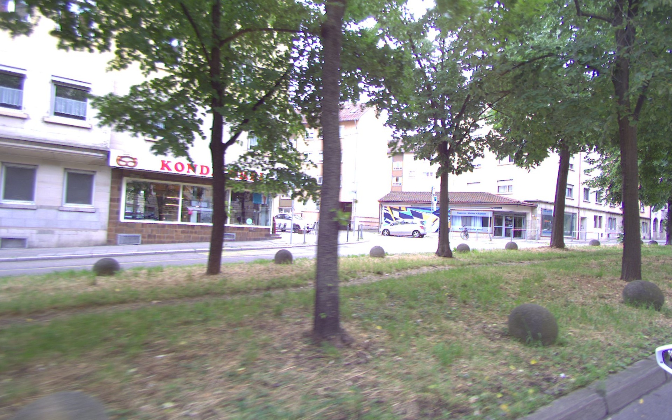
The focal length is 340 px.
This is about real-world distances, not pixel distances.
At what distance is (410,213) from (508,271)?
28.2 m

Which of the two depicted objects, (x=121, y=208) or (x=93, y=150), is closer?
(x=93, y=150)

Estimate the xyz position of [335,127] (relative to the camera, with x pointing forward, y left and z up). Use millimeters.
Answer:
(3754, 34, 889)

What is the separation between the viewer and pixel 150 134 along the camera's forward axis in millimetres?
5782

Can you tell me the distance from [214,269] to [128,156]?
10107mm

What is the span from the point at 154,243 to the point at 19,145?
232 inches

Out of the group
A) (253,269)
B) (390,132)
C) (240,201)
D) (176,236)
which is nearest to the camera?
(390,132)

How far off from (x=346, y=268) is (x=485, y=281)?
296cm

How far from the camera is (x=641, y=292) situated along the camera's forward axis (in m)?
5.19

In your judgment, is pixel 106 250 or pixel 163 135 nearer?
pixel 163 135

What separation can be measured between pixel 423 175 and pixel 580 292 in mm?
58069

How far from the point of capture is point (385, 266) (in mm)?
8300

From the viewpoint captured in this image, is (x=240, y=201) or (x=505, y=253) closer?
(x=505, y=253)

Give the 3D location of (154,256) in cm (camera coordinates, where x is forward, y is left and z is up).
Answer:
(1195, 639, -147)

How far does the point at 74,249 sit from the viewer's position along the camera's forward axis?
1314cm

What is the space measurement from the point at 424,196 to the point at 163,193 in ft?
80.9

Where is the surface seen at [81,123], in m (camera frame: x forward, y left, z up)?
(13.85, 10.33, 3.46)

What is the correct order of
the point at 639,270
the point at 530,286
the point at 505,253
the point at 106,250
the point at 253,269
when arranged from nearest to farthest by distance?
the point at 530,286, the point at 253,269, the point at 639,270, the point at 505,253, the point at 106,250

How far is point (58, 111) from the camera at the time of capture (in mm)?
13823

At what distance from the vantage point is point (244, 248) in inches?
602

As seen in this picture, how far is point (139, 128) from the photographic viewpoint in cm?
579

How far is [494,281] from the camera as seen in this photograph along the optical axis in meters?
6.46

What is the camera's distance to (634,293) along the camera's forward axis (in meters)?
5.19
